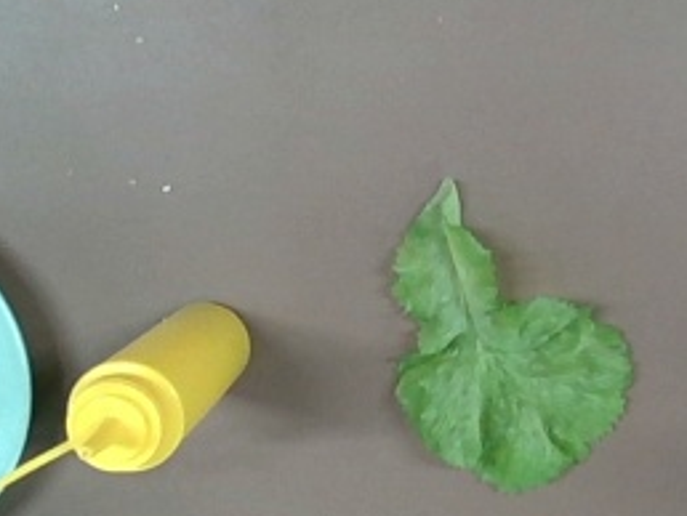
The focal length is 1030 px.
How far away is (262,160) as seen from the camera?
21.82 inches

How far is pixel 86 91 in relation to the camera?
1.848 ft

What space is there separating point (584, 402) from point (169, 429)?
0.740ft

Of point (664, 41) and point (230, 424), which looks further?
point (230, 424)

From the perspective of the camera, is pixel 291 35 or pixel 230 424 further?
pixel 230 424

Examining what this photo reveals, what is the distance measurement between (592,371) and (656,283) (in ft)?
0.191

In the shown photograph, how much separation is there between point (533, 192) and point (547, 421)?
0.124 m

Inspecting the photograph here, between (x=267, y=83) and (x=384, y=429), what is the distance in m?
0.194

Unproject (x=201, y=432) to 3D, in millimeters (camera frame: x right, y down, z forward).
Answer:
(-76, 96, 581)

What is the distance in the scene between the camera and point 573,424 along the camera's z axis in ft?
1.786

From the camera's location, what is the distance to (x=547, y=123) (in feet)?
1.736

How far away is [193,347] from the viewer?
49.2 centimetres

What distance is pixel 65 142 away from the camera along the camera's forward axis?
0.569 m

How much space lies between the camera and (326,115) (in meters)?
0.546

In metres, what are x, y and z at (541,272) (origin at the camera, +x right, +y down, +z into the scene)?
(0.106, 0.008, 0.540)

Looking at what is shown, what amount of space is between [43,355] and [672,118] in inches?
14.15

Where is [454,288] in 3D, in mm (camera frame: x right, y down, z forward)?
(59, 16, 539)

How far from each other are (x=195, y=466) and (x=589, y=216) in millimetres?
256

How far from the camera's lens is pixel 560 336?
1.758ft

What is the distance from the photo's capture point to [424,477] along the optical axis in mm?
566
